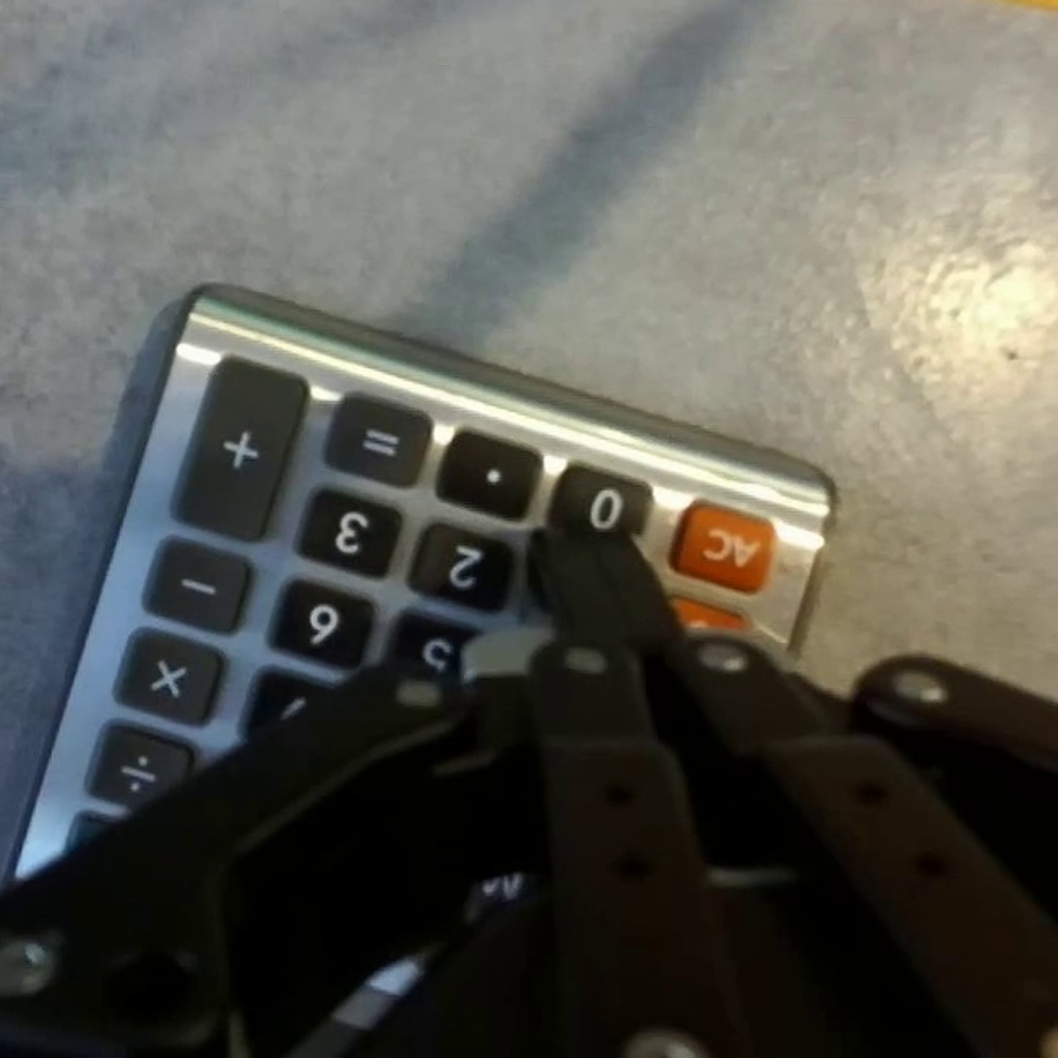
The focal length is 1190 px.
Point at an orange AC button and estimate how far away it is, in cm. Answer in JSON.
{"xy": [724, 541], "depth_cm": 17.6}
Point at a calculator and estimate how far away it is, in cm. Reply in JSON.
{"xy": [356, 463], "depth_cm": 17.6}
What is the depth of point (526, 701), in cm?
12.6
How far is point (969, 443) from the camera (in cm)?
18.8
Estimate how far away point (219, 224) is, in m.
0.187
